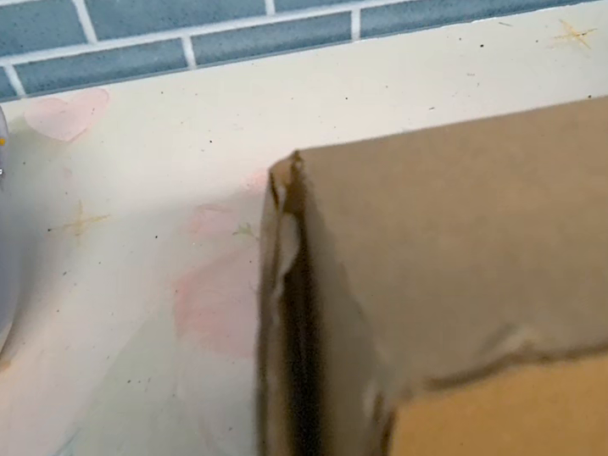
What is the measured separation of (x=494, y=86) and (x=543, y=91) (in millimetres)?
29

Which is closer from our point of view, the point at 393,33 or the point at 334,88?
the point at 334,88

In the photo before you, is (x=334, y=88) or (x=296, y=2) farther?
(x=296, y=2)

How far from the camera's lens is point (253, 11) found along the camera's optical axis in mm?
400

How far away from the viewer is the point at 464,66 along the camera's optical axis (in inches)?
14.23

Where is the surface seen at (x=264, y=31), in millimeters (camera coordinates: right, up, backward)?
(-30, 137, -413)

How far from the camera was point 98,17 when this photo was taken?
1.267ft

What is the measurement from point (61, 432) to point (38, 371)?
3.1cm

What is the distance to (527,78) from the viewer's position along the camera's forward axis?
35.1 cm

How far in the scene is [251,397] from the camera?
24.1 cm

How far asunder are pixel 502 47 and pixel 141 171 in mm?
246

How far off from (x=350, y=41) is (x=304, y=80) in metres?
0.081

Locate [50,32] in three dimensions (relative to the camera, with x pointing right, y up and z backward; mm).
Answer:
(-176, 128, -387)

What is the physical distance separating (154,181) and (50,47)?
151 millimetres

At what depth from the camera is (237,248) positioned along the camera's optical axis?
0.947 feet

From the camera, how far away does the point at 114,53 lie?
0.408 meters

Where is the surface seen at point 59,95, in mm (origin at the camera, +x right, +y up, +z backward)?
(-165, 85, -382)

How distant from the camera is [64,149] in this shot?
13.76 inches

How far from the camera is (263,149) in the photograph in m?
0.334

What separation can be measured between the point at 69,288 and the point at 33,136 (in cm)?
12.5
